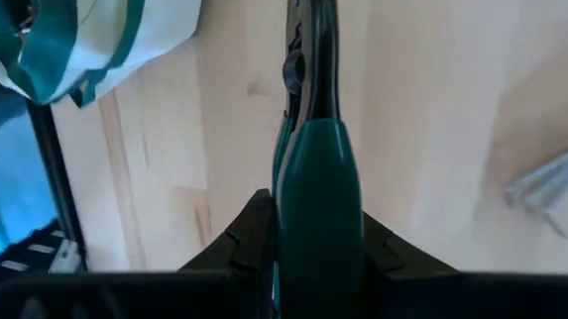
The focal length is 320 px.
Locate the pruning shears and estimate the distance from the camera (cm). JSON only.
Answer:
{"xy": [313, 93], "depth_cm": 7.2}

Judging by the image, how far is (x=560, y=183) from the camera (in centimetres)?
23.1

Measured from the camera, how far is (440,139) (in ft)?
0.793

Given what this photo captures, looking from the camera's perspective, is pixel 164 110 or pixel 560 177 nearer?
pixel 560 177

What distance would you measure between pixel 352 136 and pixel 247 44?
111 mm

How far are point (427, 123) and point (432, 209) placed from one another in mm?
71

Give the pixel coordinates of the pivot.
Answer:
(295, 71)

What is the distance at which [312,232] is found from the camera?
0.068 metres

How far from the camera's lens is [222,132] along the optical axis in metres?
0.285

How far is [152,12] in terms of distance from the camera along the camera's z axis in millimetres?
173

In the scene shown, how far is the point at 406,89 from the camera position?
0.235 m

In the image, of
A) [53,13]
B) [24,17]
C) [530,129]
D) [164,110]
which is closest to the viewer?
[53,13]

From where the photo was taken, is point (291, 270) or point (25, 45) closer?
point (291, 270)

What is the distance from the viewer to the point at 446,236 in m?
0.267

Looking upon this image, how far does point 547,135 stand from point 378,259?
22.8cm

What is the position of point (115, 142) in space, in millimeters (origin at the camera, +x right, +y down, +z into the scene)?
(-173, -18, 322)

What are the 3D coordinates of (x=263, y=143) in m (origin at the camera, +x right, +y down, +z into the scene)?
(-0.018, -0.014, 0.279)

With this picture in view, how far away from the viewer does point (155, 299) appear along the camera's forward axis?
3.4cm

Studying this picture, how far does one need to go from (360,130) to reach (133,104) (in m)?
0.211
